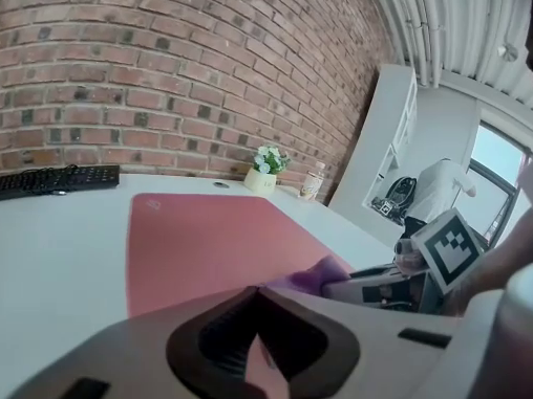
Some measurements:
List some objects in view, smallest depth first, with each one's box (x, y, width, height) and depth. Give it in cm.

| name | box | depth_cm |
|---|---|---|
| pink desk mat | [127, 193, 206, 124] | 23.0 |
| potted plant | [244, 146, 46, 50] | 58.1 |
| white shelf cabinet | [329, 65, 88, 181] | 85.4 |

